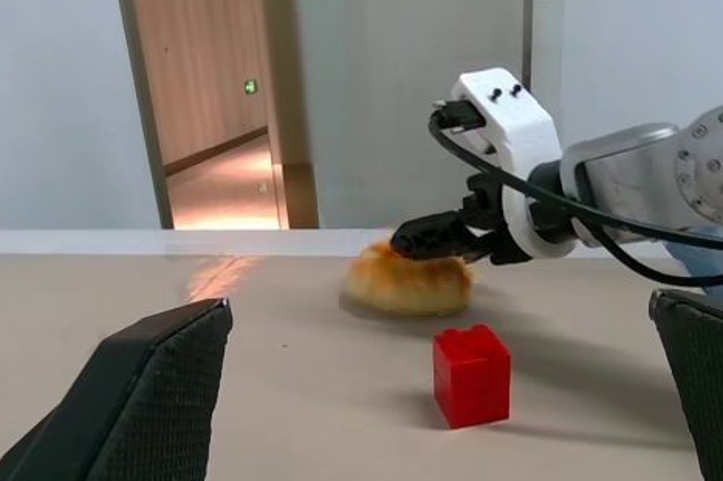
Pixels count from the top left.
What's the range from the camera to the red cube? 28.9 cm.
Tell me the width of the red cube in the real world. 3.7 cm.
